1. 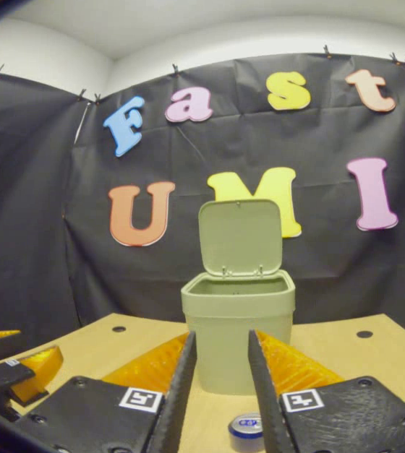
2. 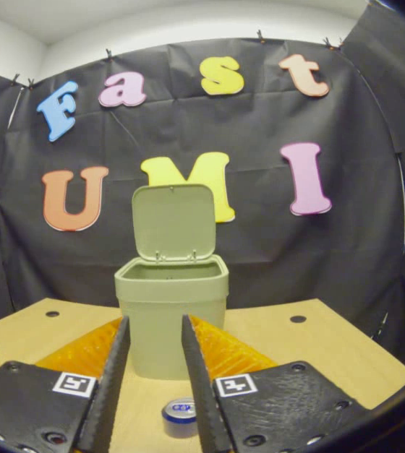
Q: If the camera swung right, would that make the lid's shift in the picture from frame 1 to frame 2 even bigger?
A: yes
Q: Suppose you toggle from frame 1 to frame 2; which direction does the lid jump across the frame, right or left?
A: left
